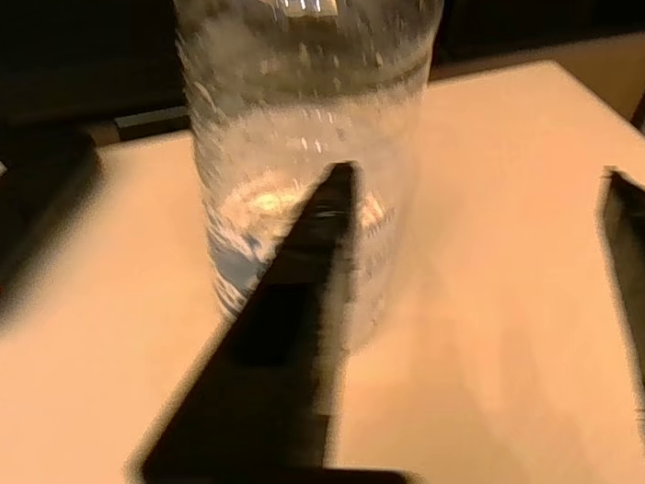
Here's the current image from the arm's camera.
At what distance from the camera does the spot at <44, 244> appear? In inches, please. 10.7
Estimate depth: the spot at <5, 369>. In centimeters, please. 23.5
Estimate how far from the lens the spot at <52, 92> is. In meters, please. 0.395
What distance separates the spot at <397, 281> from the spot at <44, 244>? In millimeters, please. 149
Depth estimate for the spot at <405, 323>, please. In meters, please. 0.252
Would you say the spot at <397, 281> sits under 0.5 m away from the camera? yes
